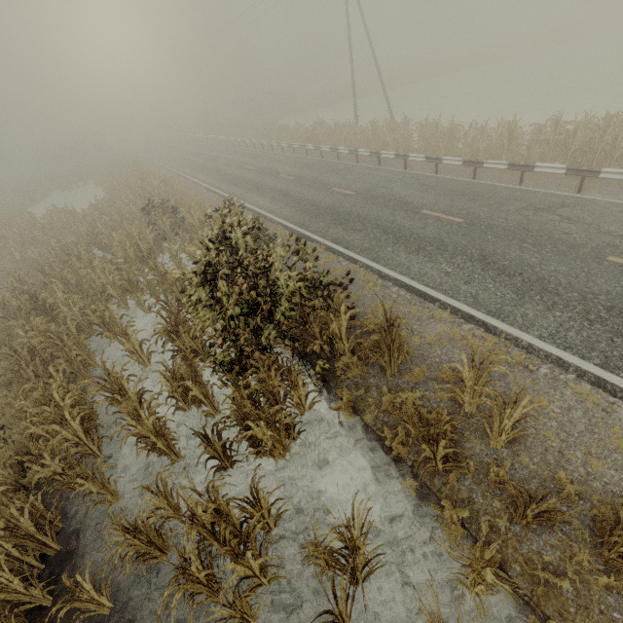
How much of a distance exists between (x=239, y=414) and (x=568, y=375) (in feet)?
21.1

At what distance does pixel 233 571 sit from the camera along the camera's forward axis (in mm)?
4492

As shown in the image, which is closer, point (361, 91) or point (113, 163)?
point (113, 163)

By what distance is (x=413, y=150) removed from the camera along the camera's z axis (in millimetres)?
18422

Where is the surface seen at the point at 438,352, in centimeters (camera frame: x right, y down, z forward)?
(286, 93, 701)

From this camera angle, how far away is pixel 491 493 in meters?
4.79

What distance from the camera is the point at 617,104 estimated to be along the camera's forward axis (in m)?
20.4

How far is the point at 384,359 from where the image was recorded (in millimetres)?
7020

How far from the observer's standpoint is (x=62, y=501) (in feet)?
19.8

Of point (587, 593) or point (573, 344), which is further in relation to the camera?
point (573, 344)

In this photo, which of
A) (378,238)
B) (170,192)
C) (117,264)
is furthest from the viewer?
(170,192)

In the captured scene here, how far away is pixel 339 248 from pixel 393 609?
954 cm

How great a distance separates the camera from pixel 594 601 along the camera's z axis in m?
3.72

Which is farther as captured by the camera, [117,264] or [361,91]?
[361,91]

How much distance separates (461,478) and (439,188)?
12060 mm

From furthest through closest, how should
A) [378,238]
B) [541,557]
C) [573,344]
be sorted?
[378,238] > [573,344] > [541,557]

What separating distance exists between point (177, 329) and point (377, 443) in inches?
217

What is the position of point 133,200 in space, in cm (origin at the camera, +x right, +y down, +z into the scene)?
(-1157, -726, 2028)

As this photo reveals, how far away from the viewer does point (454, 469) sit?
16.5 ft

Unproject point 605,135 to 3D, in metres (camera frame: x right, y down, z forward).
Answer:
(10.49, -6.26, 11.09)
